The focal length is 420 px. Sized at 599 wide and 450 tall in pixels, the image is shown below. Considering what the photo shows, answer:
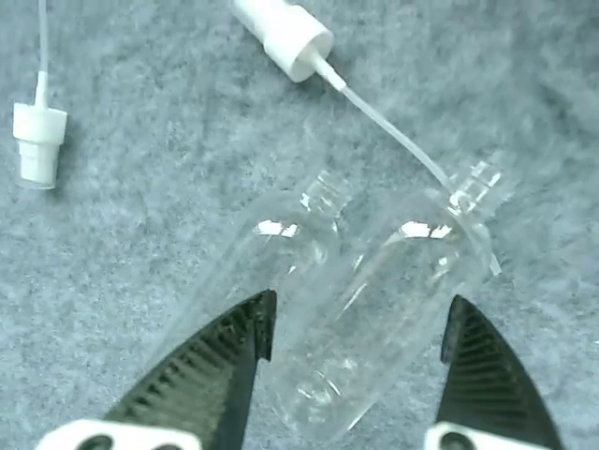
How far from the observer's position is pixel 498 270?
15.5cm

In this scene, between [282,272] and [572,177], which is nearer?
[572,177]

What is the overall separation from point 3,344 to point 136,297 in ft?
0.366

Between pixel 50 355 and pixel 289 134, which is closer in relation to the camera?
pixel 289 134

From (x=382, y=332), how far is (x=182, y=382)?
0.100 meters

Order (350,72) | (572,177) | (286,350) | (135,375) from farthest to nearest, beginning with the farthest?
(135,375) → (286,350) → (350,72) → (572,177)

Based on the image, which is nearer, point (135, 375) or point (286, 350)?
point (286, 350)

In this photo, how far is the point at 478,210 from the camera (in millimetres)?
156

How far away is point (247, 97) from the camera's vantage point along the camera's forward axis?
185mm

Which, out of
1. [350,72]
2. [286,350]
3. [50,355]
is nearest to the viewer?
[350,72]

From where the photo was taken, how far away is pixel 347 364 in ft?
0.587

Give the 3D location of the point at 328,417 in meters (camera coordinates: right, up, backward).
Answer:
(0.008, -0.084, -0.185)

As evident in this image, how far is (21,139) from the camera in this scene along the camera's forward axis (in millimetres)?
209

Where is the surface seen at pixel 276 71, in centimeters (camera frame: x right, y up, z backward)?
(-1.4, 6.5, -17.9)

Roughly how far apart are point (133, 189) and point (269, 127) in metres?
0.080

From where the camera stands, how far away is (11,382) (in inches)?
10.10

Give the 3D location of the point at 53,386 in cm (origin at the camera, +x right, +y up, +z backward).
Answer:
(-14.8, -9.3, -24.4)

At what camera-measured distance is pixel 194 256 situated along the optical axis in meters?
0.202

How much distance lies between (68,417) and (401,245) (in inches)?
8.49

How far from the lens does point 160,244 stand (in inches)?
8.20

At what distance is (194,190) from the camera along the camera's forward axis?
0.199 m

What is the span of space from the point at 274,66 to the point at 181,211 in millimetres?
80

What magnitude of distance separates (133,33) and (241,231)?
10.9 cm
